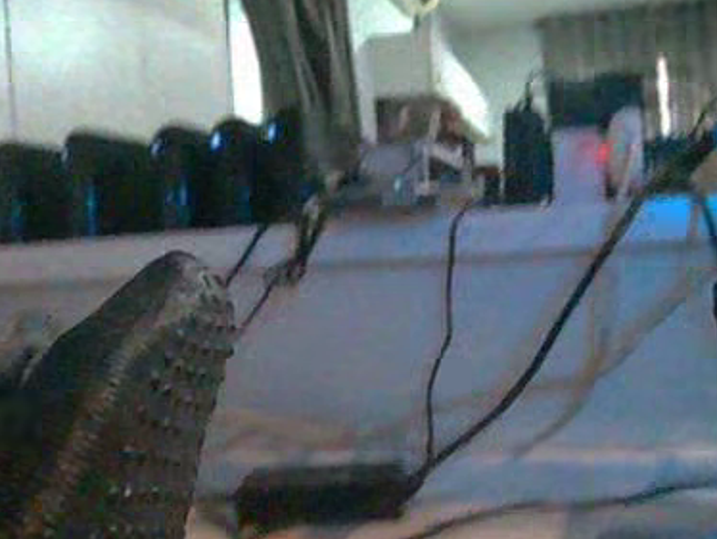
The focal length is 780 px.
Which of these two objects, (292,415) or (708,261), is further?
(292,415)

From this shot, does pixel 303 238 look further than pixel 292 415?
No

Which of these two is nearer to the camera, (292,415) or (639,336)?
(639,336)

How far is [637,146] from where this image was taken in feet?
1.90

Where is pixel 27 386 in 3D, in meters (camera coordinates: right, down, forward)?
(-0.030, 0.011, 0.073)

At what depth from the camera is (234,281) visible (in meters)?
0.68

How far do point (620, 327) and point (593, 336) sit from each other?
2.1cm

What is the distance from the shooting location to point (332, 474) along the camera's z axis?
24.80 inches

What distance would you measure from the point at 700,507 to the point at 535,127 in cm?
33.0

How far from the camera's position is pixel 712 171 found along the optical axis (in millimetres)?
547

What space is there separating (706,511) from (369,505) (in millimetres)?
251

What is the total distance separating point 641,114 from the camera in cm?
59.0

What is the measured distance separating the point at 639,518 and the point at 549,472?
76 mm

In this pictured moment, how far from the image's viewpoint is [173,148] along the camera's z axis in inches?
30.22

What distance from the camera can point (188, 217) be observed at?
769 mm

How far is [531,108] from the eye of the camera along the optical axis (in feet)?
2.18

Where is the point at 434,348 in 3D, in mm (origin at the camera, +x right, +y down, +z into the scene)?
(62, 63, 621)

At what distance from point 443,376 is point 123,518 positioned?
0.56 m

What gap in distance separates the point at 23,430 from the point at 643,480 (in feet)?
1.94

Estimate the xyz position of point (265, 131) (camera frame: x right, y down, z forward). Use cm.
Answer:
(-8.7, -13.1, 73.5)

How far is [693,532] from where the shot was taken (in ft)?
1.73
